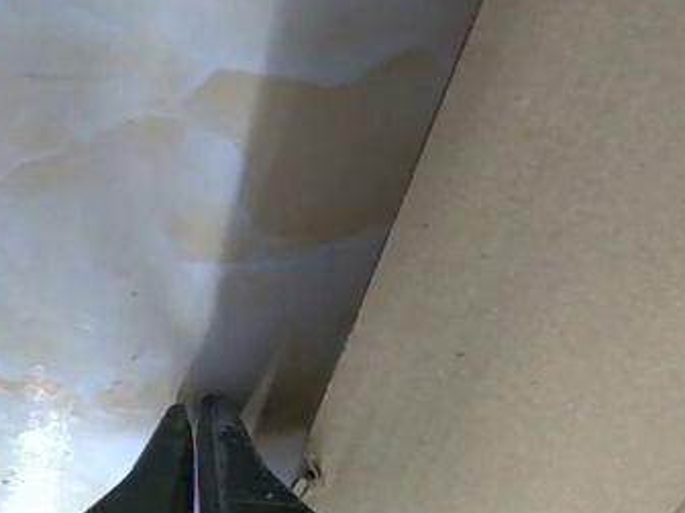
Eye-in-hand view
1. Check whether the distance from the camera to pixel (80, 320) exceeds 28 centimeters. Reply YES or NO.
NO
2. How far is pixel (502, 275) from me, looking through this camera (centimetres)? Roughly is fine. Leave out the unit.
14
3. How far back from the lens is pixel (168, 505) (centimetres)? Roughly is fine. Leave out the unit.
9
